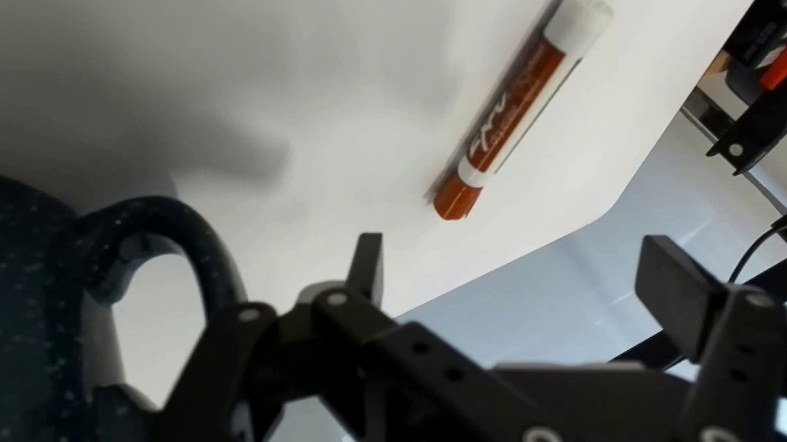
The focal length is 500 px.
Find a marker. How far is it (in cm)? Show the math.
Location: (514, 115)
Edges: (500, 94), (535, 118)
Apparent span = √((535 - 500)² + (118 - 94)²) = 42 px
Actual span ≈ 1.7 cm
Depth = focal length × actual span / apparent span = 500 × 1.7 / 42 = 20.2 cm
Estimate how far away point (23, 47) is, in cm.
10.8
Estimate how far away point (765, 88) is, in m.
0.33
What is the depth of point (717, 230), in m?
1.24
